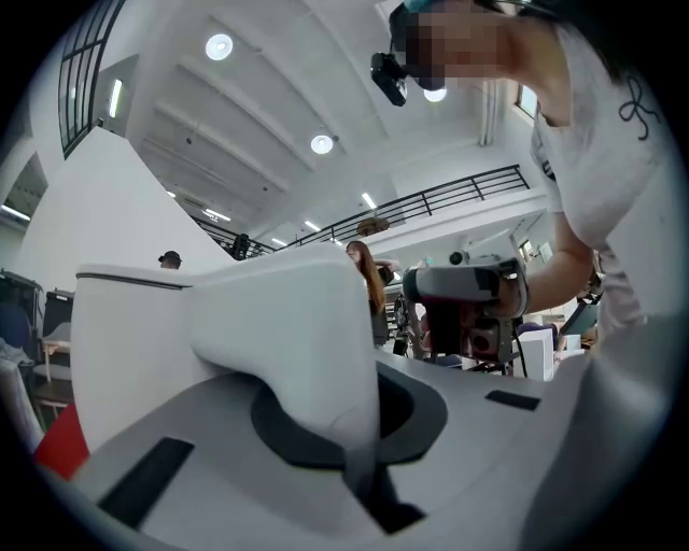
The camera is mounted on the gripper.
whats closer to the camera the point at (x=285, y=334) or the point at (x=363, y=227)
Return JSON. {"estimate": "point at (x=285, y=334)"}
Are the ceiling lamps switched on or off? The ceiling lamps are switched on.
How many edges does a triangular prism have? A triangular prism has nine edges.
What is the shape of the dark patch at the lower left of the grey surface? The dark patch is a roughly rectangular strip.
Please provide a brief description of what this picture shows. A fisheye view shows a large, smooth white object above a grey surface, with a person holding a device on the right and other people in a spacious indoor room with a railed upper level.
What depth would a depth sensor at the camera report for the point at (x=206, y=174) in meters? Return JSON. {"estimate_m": 3.3}
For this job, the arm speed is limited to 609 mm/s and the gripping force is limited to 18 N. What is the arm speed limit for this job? The arm speed limit is 609 mm/s.
